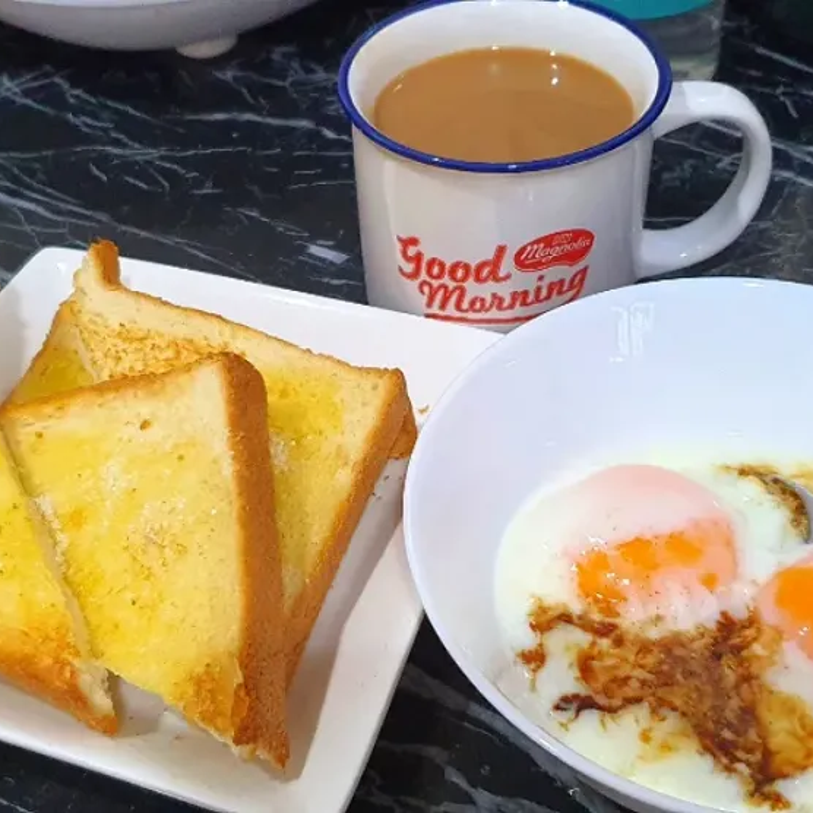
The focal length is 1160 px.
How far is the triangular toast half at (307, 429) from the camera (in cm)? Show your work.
Endpoints: (75, 277), (408, 457)
True size ~ 10.0 cm
Size in the image = sqrt((408 - 75)**2 + (457 - 277)**2) = 379 px
Depth = focal length * true size / size in the image = 1160 * 10.0 / 379 = 30.6 cm
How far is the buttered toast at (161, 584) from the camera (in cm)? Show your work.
Endpoints: (184, 366), (280, 767)
True size ~ 9.7 cm
Size in the image = sqrt((280 - 184)**2 + (767 - 366)**2) = 412 px
Depth = focal length * true size / size in the image = 1160 * 9.7 / 412 = 27.3 cm
